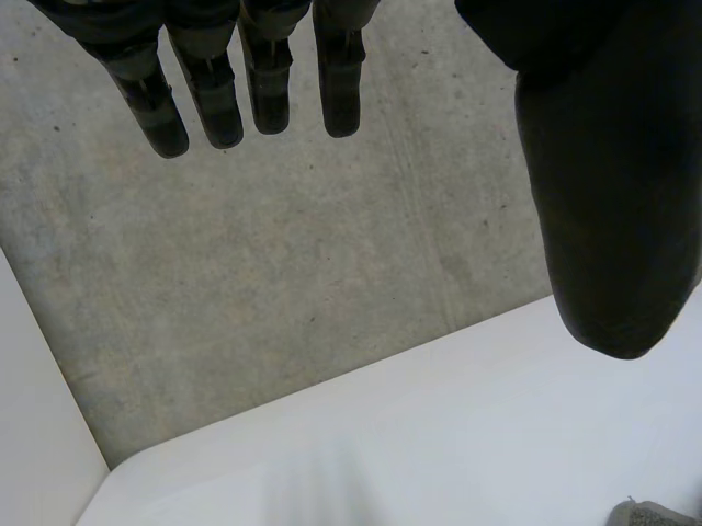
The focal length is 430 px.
1. Let me check the distance from pixel [167, 373] to pixel [120, 267]. Answer in mm.
170 mm
2. Depth of pixel [397, 134] from the viewer? Answer in mm.
643 mm
3. what is distance between pixel [290, 309] and pixel [397, 134]
Answer in mm.
310 mm
4. What is the depth value of pixel [283, 380]? Answer in mm.
669 mm
5. Does pixel [290, 309] lie beyond 1200 mm of the camera? Write 1 for yes and 0 for no.
0
